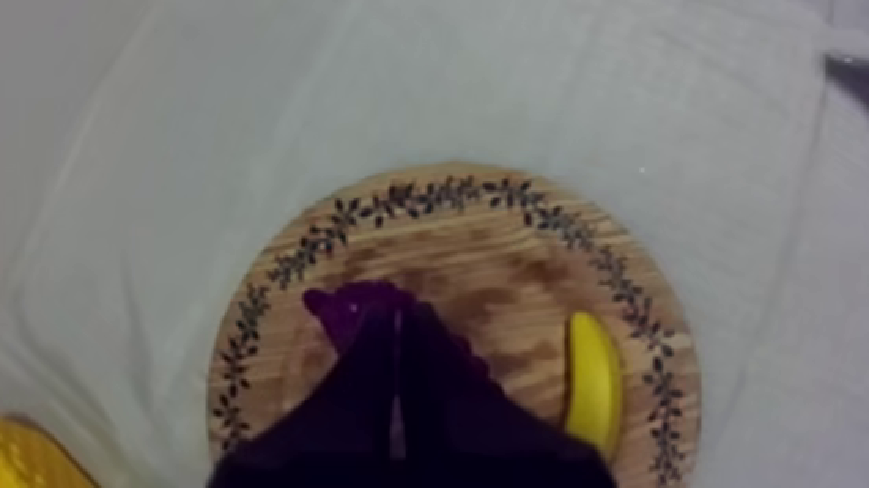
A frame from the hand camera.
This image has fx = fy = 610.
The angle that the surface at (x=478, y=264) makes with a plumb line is 80 deg.
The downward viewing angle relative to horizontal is 75 deg.
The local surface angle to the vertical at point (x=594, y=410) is 73 deg.
